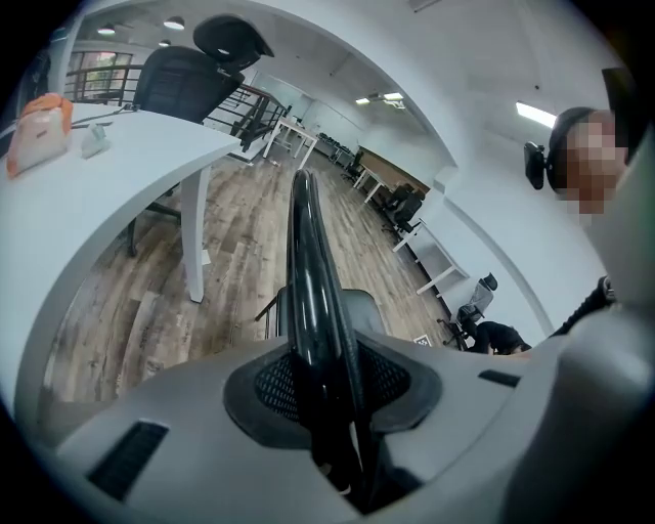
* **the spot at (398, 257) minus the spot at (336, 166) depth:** -3.11 meters
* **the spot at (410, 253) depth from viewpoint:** 3.33 meters
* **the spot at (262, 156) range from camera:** 2.43 meters
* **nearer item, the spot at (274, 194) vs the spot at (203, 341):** The spot at (203, 341)
